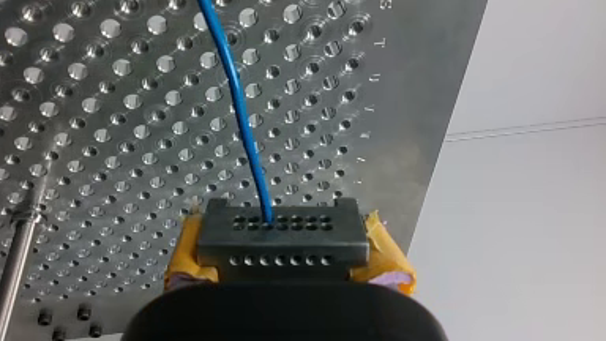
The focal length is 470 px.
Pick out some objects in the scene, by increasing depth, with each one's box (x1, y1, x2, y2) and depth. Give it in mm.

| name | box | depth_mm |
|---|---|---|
| black bolt | [38, 309, 52, 327] | 369 |
| black bolt | [77, 305, 92, 320] | 371 |

